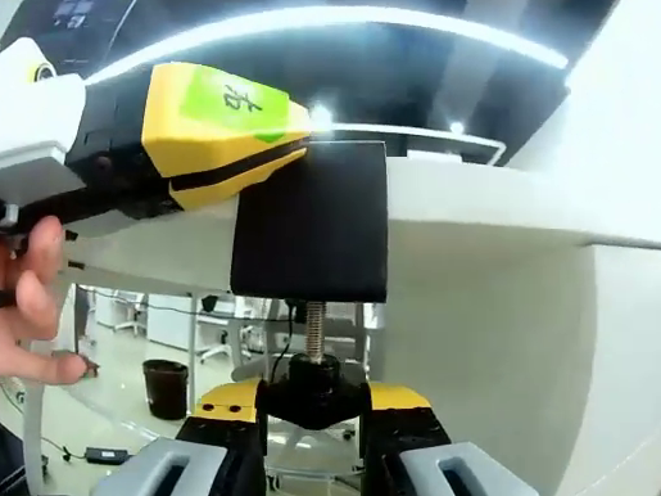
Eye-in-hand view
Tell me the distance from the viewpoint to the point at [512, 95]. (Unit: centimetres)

around 216.9 centimetres

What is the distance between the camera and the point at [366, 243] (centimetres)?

around 7.9 centimetres

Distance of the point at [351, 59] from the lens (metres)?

around 2.139 metres

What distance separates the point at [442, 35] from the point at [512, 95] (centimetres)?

around 115.3 centimetres

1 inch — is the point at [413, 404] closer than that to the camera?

no

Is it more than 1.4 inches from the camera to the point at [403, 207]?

yes

